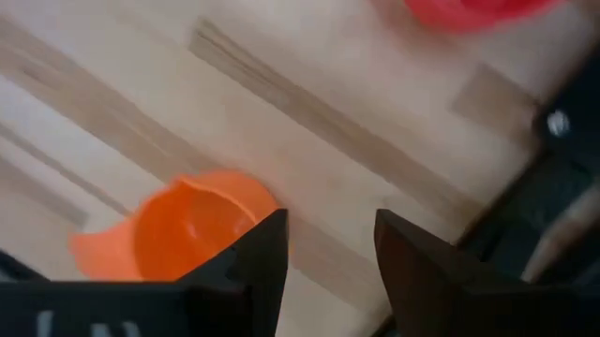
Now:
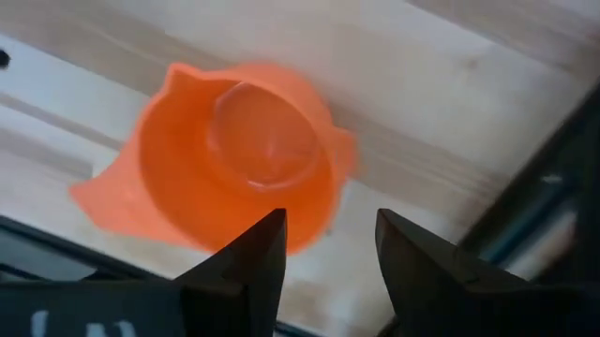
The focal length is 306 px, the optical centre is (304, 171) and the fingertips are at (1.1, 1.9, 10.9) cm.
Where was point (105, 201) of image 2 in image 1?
[95, 253]
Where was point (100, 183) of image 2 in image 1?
[98, 238]
